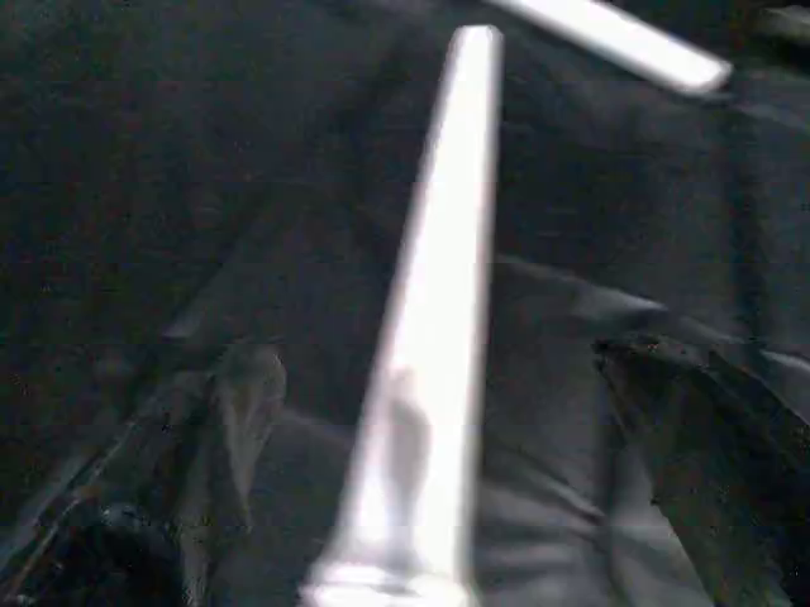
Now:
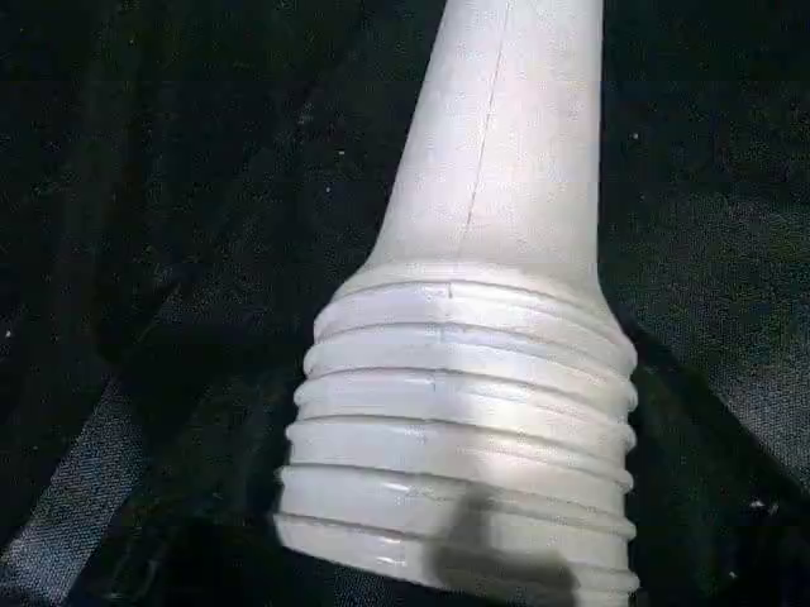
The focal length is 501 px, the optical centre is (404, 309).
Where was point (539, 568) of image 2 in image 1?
out of view
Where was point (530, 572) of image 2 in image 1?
out of view
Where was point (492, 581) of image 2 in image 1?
out of view
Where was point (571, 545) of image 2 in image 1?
out of view
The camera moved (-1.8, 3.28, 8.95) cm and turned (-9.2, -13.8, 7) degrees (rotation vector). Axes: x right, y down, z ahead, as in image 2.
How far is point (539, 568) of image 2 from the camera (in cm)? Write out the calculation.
Match in image 1: out of view, so can't triangulate
Estimated depth ≈ 5.7 cm
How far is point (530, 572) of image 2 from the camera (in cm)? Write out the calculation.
Match in image 1: out of view, so can't triangulate
Estimated depth ≈ 5.7 cm
